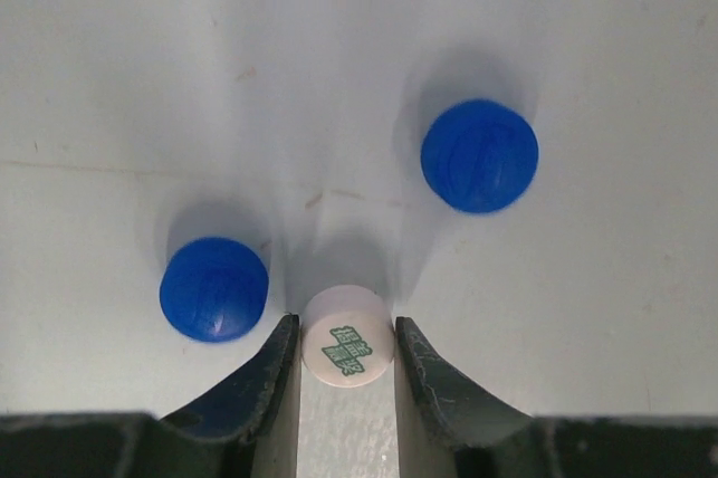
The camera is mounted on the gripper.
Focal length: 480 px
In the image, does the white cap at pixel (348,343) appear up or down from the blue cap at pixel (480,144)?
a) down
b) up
a

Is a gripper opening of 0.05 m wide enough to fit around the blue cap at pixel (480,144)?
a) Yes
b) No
a

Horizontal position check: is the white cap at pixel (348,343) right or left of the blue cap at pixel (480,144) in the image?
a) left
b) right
a

